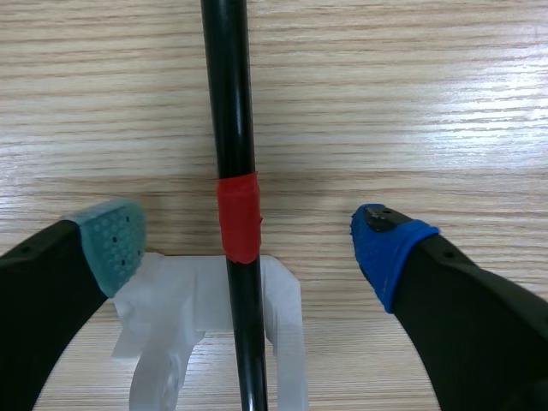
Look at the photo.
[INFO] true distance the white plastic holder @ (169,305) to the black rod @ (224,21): 10.6cm.
